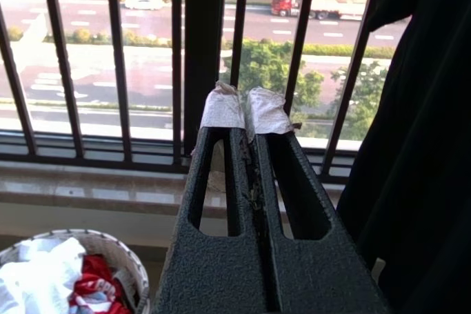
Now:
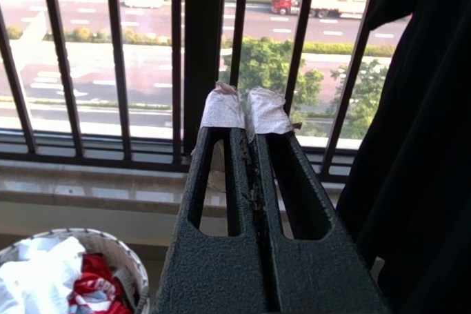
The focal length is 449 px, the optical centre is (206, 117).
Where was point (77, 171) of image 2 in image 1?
[77, 172]
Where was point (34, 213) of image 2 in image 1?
[34, 214]
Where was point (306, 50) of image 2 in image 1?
[306, 51]
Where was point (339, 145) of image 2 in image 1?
[339, 146]
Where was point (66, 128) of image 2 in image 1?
[66, 129]
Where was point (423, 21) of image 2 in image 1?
[423, 22]
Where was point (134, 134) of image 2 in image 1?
[134, 136]
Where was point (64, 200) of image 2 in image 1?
[64, 201]
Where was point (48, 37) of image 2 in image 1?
[48, 39]
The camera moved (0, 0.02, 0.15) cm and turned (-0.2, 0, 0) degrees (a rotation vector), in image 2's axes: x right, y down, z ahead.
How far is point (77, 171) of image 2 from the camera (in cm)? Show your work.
Same point in image 1: (77, 172)
Lens distortion: small
Corrected for the turn = (77, 172) rotated by (0.2, 0, 0) degrees = (77, 170)
Parallax in y = 170 - 171 = -1 px, too small to triangulate
Depth by eye ~ 123.0 cm
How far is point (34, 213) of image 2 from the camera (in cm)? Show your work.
Same point in image 1: (34, 214)
Lens distortion: small
Corrected for the turn = (34, 214) rotated by (0.2, 0, 0) degrees = (34, 212)
Parallax in y = 212 - 213 = -1 px, too small to triangulate
Depth by eye ~ 131.6 cm
